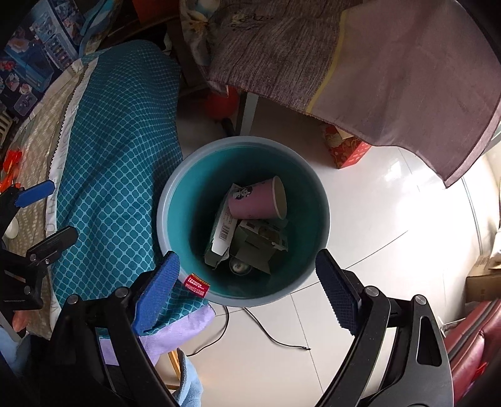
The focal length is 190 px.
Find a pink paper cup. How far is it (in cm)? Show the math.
Pixel: (257, 200)
Opposite edges: (227, 199), (286, 197)
Span in the image = √((286 − 227)² + (199 − 197)²) = 59 px
Physical span ≈ 9.8 cm
Distance from the camera = focal length × physical span ÷ span in the image = 190 × 9.8 ÷ 59 = 31.6 cm
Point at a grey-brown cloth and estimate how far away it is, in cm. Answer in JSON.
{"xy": [344, 63], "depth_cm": 26.2}
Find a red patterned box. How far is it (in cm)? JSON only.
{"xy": [348, 150], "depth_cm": 60.6}
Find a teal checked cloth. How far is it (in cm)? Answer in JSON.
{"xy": [119, 157], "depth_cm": 22.5}
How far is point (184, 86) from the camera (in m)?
0.635
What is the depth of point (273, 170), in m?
0.299
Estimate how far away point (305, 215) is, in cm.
27.5
